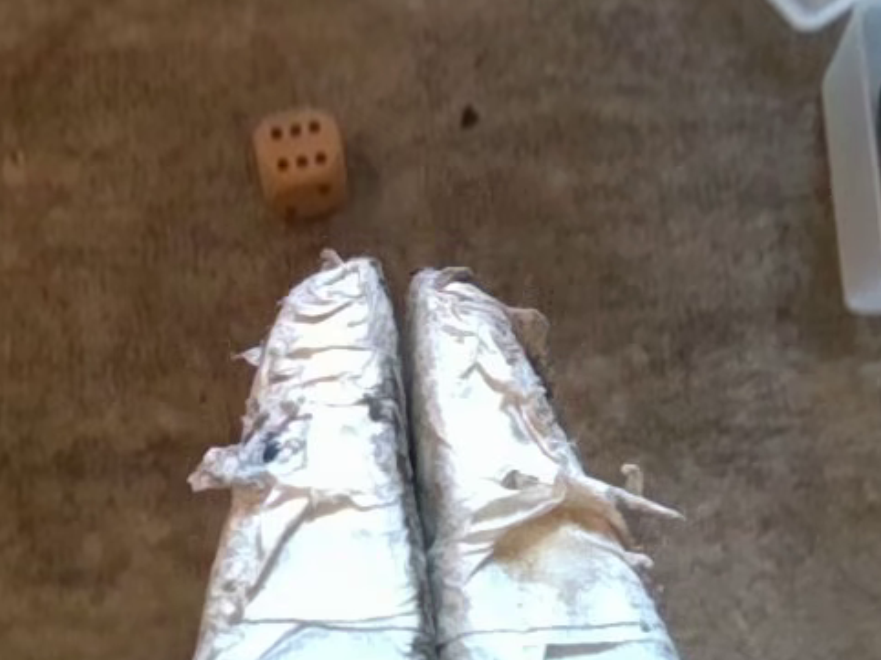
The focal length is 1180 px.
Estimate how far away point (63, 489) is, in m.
0.708
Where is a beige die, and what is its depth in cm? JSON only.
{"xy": [298, 159], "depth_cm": 70.4}
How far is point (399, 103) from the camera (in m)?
0.763
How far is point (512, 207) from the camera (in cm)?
74.1
